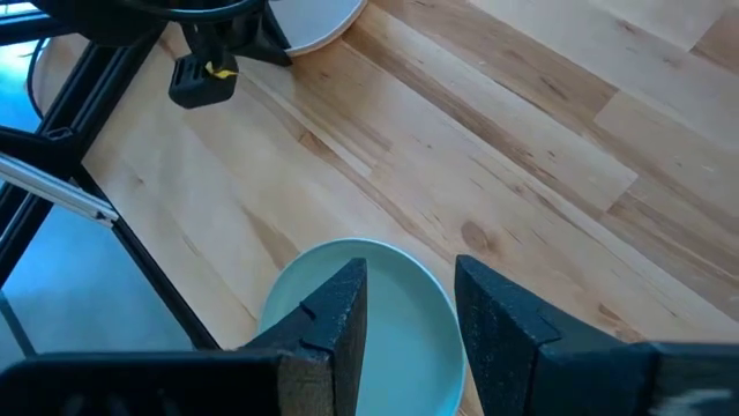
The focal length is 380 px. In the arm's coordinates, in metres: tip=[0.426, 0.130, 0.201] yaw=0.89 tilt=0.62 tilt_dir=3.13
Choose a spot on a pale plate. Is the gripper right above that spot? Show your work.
Pale plate: at (411, 385)
Going straight down, the gripper lands at: (496, 258)
Error right in the picture ~ -0.069 m
Error up in the picture ~ -0.106 m
Picture right, in the arm's axes = (cos(yaw), sin(yaw)) = (cos(0.89), sin(0.89)) = (0.629, 0.777)
Picture up, in the arm's axes = (-sin(yaw), cos(yaw)) = (-0.777, 0.629)
Move = error right * picture right + error up * picture up = -0.069 * (0.629, 0.777) + (-0.106) * (-0.777, 0.629) = (0.039, -0.120) m
Target = tip + move = (0.426, 0.130) + (0.039, -0.120) = (0.465, 0.010) m
Length of the move = sqrt(0.039**2 + (-0.120)**2) = 0.126 m
Lined up (within 0.02 m)? 0.126 >= 0.02, so no
